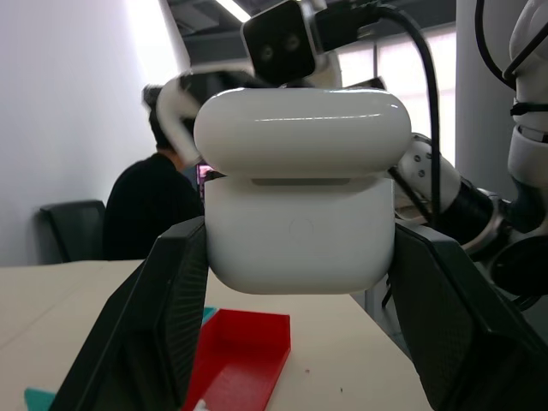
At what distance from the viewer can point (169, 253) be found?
0.075 meters

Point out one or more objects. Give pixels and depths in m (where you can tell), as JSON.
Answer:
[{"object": "red tray", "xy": [241, 358]}, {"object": "white case", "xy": [300, 193], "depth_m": 0.086}]

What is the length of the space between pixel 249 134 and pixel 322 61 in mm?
142

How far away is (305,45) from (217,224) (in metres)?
0.143

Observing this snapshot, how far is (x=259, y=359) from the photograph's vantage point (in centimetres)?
33.3

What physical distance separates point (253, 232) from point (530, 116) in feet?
0.956

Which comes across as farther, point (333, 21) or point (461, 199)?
point (461, 199)

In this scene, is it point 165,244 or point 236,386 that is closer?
point 165,244

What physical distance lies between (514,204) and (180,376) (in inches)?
13.34

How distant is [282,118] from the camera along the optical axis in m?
0.075

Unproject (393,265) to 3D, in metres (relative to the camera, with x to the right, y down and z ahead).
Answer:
(0.033, 0.016, 0.094)

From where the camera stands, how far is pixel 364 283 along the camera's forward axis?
8.5 centimetres

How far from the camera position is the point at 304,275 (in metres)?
0.085

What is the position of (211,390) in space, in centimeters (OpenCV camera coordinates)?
(-5.4, 15.8, 28.7)

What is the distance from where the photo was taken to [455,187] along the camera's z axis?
0.294 meters

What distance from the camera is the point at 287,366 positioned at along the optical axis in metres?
0.338

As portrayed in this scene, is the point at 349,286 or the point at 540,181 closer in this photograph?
the point at 349,286

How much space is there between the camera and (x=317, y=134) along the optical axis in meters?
0.074
